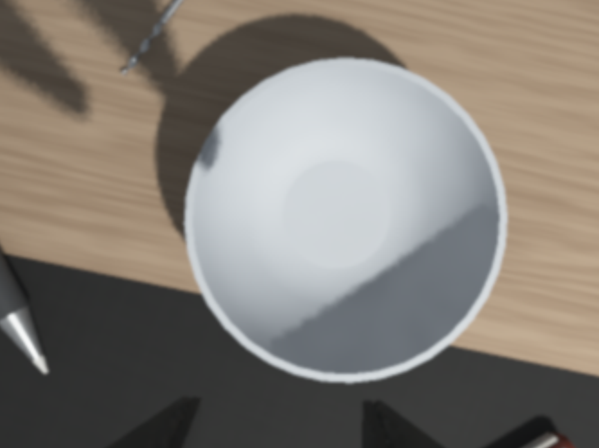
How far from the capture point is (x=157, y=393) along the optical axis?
27.5 cm

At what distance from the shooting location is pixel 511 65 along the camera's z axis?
0.889 feet

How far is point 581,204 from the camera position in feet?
0.908

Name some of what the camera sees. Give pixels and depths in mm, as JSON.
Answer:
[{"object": "bowl", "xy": [346, 220], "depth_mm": 269}]

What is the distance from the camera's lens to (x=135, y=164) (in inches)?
10.51

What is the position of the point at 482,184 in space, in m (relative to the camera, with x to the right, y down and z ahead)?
(0.077, -0.017, 0.235)

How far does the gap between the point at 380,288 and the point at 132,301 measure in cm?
11.8

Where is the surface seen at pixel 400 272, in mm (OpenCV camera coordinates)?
(47, 22, 266)

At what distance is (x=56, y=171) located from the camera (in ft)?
0.872

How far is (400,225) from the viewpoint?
26.9cm

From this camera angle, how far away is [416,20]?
268 mm

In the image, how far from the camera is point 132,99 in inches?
10.43
